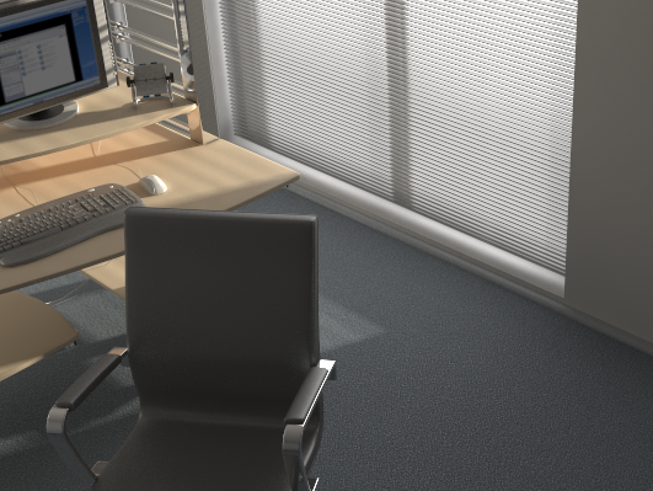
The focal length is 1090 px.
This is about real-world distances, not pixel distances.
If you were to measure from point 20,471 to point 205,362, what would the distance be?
1070 mm

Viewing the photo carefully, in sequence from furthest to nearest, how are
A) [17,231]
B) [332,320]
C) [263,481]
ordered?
[332,320] → [17,231] → [263,481]

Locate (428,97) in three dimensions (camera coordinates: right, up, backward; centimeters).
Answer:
(40, 57, -420)

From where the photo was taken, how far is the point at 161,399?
2.92m

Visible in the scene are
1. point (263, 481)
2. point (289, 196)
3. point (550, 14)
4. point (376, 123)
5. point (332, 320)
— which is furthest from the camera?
point (289, 196)

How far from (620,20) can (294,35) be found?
1.70 metres

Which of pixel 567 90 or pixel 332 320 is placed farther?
pixel 332 320

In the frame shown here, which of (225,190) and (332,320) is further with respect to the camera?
(332,320)

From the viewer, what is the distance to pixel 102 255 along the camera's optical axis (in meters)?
3.20

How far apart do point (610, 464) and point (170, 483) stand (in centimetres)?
142

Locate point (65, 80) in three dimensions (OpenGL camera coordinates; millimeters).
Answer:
(-843, 537, -3594)

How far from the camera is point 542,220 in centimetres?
402

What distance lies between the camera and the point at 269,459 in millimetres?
2742

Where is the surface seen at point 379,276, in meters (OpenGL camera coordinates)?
(0.21, -0.12, -4.33)

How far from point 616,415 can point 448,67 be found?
1415mm

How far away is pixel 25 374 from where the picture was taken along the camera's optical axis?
396cm

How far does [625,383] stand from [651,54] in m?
1.12

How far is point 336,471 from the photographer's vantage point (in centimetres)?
342

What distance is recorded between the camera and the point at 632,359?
3.77m

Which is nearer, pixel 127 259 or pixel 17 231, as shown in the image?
pixel 127 259

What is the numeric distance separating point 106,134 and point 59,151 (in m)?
0.34

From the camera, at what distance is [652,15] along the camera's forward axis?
3.23 m

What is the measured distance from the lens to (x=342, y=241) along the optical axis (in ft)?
15.0
